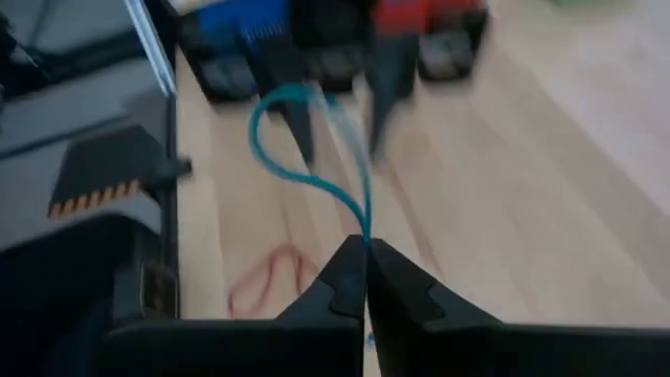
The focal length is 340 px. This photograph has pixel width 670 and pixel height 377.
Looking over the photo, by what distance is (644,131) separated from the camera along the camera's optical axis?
0.318 metres

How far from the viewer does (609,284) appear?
0.838ft

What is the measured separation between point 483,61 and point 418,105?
10.3 cm

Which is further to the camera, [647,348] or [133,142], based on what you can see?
[133,142]

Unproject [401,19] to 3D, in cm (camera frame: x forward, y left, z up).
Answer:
(19.1, -3.7, 9.7)

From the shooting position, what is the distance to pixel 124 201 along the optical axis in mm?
393

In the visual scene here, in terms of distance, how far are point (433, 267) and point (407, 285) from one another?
22.9cm

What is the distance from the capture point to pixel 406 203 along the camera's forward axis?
322 millimetres

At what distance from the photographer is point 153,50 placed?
47.1cm

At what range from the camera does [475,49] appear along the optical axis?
0.677ft

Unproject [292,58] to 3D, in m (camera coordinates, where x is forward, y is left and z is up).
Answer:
(0.193, 0.025, 0.075)

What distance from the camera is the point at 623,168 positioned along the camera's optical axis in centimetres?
30.3

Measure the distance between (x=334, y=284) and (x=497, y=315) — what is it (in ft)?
0.779

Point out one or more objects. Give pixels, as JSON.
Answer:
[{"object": "teal-blue rubber band", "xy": [304, 167]}]

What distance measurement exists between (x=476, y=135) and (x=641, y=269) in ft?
0.569

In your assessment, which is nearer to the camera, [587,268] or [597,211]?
[587,268]

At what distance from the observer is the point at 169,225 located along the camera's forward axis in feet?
1.177

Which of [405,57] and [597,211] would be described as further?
[597,211]
